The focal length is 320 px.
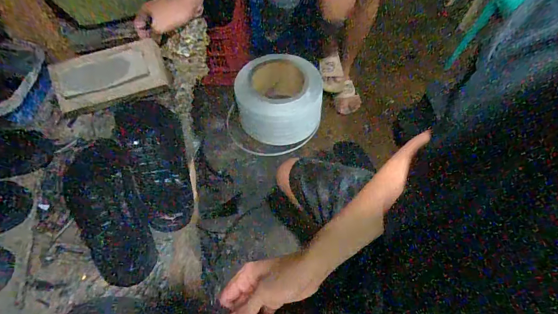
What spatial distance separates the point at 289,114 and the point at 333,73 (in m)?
0.263

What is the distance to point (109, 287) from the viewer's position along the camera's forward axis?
1.496 feet

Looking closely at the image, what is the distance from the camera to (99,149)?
0.557m

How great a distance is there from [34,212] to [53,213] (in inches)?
0.99

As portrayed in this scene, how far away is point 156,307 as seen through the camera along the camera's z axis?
437mm

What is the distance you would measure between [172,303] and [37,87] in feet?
1.437

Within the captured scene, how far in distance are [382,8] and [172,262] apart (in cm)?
97.6

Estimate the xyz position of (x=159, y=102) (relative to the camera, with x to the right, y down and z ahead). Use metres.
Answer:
(-0.221, -0.101, 0.613)

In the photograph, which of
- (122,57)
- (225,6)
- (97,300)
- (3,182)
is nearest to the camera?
(97,300)

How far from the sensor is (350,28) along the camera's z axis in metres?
1.109

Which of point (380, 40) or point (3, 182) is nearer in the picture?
point (3, 182)

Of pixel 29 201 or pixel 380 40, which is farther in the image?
pixel 380 40

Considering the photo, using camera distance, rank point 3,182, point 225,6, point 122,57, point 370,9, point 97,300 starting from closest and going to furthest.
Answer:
point 97,300
point 3,182
point 122,57
point 225,6
point 370,9

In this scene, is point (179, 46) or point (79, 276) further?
point (179, 46)

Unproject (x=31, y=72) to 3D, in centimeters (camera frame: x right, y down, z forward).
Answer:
(-41.7, -14.2, 56.7)

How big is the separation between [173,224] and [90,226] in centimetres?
12.0

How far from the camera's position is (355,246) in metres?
0.437

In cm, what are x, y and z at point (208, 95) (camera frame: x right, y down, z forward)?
(-14.9, -13.1, 69.5)

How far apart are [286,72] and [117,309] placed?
108.7cm

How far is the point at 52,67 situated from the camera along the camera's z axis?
1.900ft

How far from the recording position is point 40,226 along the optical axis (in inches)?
19.67

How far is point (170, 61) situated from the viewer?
2.087ft

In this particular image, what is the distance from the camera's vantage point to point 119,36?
746mm
